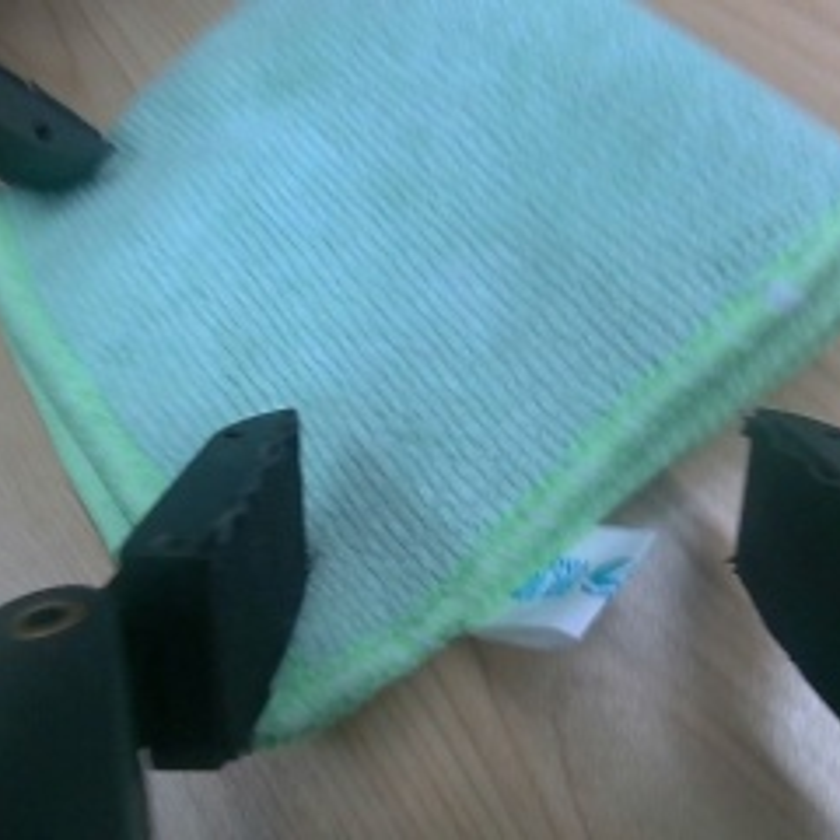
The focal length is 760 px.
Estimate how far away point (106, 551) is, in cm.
12.3
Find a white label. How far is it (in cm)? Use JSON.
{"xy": [575, 586], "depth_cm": 11.2}
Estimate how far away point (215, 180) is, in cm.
14.4
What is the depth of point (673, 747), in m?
0.10
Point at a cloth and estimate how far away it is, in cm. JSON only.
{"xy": [418, 264], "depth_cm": 13.0}
